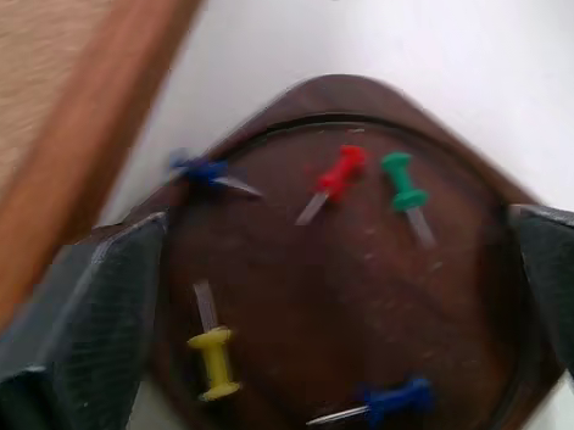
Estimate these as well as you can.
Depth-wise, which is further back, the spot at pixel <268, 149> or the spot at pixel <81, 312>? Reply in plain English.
Of the spot at pixel <268, 149> and the spot at pixel <81, 312>, the one sitting further away is the spot at pixel <268, 149>.
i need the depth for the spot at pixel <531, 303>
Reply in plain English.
The range from the camera to the spot at pixel <531, 303> is 10.1 cm.
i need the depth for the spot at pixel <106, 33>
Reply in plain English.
The spot at pixel <106, 33> sits 13.6 cm from the camera.
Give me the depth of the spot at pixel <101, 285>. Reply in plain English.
In camera coordinates, the spot at pixel <101, 285> has a depth of 7.0 cm.
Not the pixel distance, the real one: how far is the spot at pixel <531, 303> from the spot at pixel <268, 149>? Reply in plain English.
The direct distance between the spot at pixel <531, 303> and the spot at pixel <268, 149> works out to 7.1 cm.
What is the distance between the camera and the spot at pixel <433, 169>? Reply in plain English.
Looking through the camera, the spot at pixel <433, 169> is about 12.5 cm away.
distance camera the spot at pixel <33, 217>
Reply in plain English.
The camera sees the spot at pixel <33, 217> at a depth of 10.8 cm.
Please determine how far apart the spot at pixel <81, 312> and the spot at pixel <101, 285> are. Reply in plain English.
A string stretched from the spot at pixel <81, 312> to the spot at pixel <101, 285> would measure 0.7 cm.
